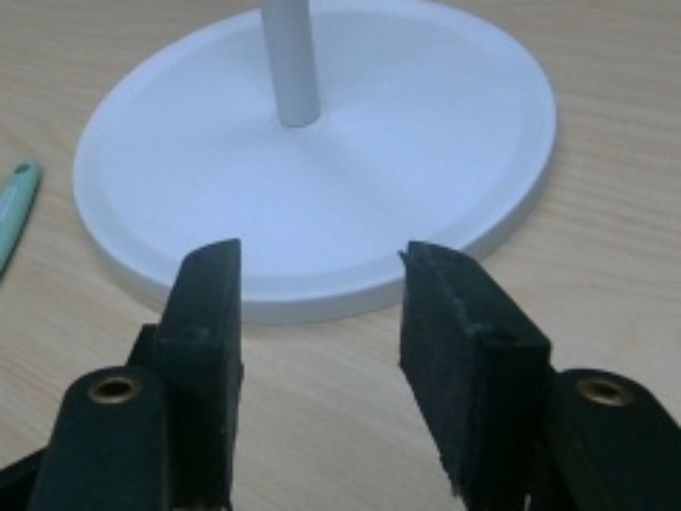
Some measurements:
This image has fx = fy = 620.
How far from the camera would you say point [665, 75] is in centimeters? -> 28.2 cm
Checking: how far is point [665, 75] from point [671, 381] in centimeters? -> 15.4 cm
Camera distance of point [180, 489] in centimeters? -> 7.6 cm
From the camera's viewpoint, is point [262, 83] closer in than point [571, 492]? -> no
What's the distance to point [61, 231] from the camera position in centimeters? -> 25.6 cm
